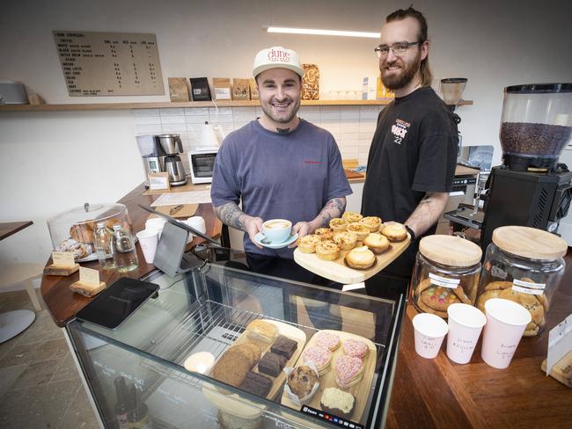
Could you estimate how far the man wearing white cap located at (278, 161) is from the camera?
around 1.236 m
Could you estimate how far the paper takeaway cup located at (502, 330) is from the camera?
around 0.568 m
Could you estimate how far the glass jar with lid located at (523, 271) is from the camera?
around 0.645 m
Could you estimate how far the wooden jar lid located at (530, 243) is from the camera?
around 0.642 m
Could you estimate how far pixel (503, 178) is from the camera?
around 0.864 m
